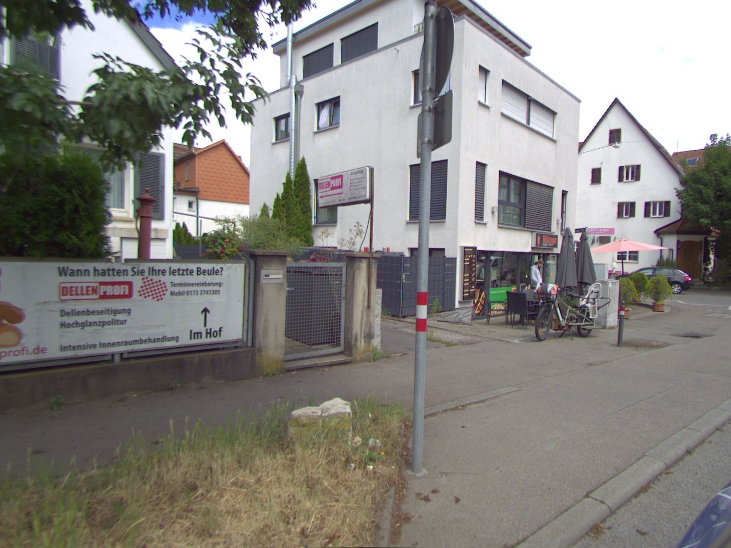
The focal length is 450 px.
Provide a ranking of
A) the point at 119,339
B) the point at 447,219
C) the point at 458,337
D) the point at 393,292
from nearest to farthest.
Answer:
1. the point at 119,339
2. the point at 458,337
3. the point at 393,292
4. the point at 447,219

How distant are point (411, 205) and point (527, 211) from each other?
4725mm

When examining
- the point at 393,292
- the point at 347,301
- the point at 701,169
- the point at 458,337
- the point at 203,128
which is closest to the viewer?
the point at 203,128

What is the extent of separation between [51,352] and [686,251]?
34556mm

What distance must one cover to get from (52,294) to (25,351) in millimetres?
540

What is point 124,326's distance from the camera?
4.68 meters

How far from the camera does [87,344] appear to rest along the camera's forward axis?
177 inches

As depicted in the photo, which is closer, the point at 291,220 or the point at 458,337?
the point at 458,337

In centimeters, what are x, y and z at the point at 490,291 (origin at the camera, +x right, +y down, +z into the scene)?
(402, 53, 1452)

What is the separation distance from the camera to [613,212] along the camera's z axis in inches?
1284

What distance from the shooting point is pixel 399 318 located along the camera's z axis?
35.8 feet

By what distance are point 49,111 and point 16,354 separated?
338 cm

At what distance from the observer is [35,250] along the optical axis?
423 cm

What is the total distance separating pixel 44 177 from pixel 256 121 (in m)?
3.40

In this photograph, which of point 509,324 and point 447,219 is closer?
point 509,324

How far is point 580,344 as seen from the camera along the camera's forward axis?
8.62 meters

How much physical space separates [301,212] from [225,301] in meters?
11.0

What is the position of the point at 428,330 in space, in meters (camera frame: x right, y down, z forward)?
(1.23, 1.05, 8.75)

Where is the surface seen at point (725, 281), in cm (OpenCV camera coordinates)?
(2282, 46, 2859)

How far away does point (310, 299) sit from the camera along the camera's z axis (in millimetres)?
7125

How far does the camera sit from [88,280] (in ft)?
14.7

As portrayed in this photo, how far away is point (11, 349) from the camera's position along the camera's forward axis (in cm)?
416

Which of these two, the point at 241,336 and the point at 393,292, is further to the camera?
the point at 393,292
